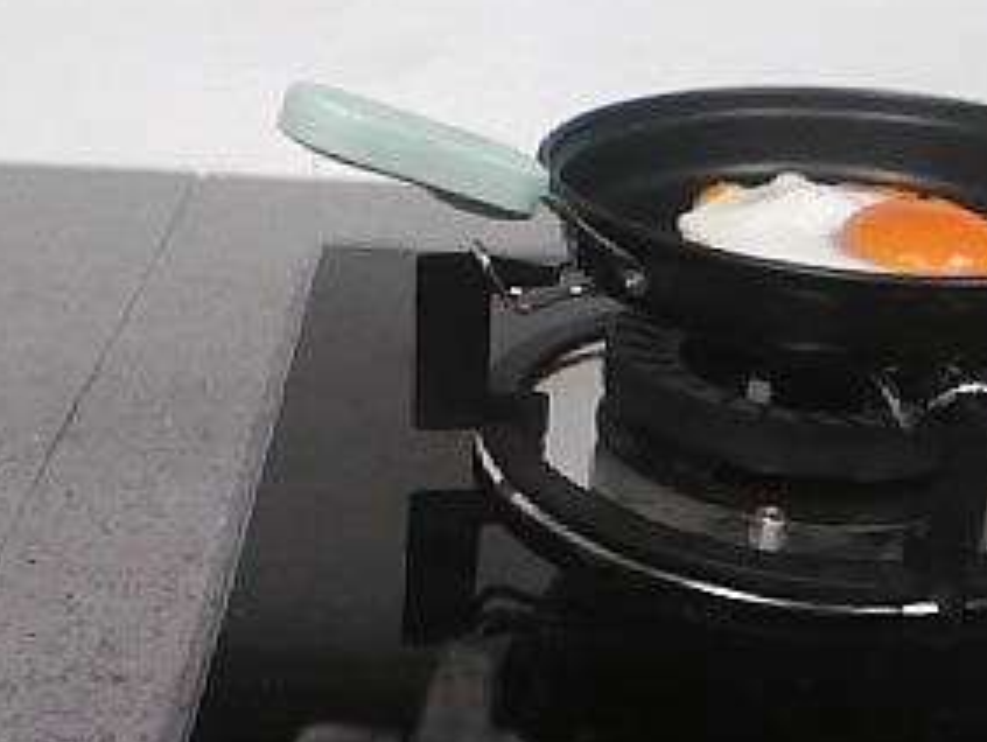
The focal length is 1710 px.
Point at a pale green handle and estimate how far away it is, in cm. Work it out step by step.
Location: (484, 173)
Edges: (281, 107), (547, 195)
Size in the image = sqrt((547 - 281)**2 + (195 - 107)**2) = 280 px
Actual size ~ 6.3 cm
Depth = focal length * actual size / size in the image = 1710 * 6.3 / 280 = 38.5 cm
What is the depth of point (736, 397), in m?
0.444
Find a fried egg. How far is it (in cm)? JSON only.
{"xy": [796, 222], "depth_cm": 44.5}
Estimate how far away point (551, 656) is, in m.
0.388
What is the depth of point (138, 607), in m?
0.409
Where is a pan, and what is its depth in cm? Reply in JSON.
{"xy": [617, 169], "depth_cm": 49.2}
